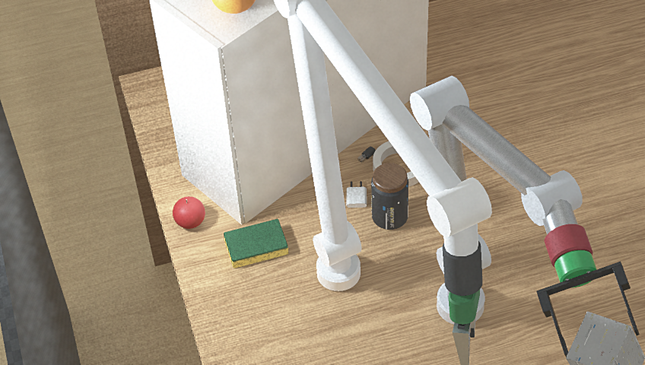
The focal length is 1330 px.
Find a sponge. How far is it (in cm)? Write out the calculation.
Position in the image: (255, 243)
Edges: (227, 250), (283, 236)
Size in pixels = sqrt((283 - 227)^2 + (250 - 236)^2) = 58 px
Actual size: about 11.0 cm
Depth = focal length * actual size / size in pixels = 1330 * 11.0 / 58 = 252.2 cm
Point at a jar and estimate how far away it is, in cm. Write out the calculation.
Position in the image: (389, 196)
Edges: (371, 196), (408, 196)
Size in pixels = 408 - 371 = 37 px
Actual size: about 6.8 cm
Depth = focal length * actual size / size in pixels = 1330 * 6.8 / 37 = 244.4 cm
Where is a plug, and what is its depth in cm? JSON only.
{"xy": [356, 196], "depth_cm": 259.1}
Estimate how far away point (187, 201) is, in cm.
254.2
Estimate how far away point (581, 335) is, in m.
1.915
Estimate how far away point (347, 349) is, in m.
2.380
